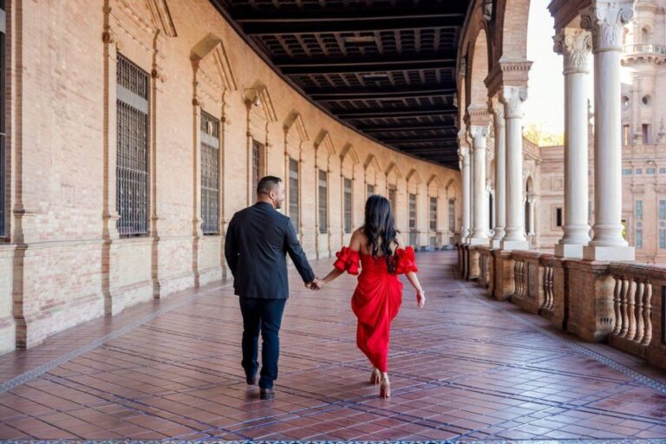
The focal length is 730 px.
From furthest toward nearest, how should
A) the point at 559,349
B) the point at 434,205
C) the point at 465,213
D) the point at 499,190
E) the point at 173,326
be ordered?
the point at 434,205, the point at 465,213, the point at 499,190, the point at 173,326, the point at 559,349

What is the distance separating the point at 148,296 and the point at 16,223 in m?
5.00

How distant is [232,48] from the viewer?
60.0 ft

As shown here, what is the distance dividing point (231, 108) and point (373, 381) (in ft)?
43.7

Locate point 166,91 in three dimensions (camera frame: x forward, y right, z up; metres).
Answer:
(13.81, -3.17, 2.48)

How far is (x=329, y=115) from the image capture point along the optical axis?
31.4 meters

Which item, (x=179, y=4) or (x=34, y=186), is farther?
(x=179, y=4)

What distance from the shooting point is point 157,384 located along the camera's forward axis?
609 cm

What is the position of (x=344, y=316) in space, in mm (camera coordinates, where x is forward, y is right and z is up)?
(10836, 175, -1403)

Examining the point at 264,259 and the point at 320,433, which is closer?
the point at 320,433

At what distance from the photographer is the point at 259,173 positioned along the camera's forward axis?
2189cm

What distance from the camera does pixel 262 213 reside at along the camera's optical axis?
18.5ft

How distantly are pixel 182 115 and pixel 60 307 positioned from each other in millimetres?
6797

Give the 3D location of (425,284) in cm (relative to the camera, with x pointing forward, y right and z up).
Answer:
(1773, 225, -151)

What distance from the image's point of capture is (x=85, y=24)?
9.99 m

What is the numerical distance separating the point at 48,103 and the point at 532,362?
20.3 feet

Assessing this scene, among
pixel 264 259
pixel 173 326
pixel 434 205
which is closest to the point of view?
pixel 264 259

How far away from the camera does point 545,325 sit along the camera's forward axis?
32.4 ft

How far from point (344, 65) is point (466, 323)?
1410 cm

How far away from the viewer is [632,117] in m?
50.8

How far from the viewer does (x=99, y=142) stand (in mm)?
10562

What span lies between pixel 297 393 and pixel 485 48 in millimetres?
13923

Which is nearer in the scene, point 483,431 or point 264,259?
point 483,431
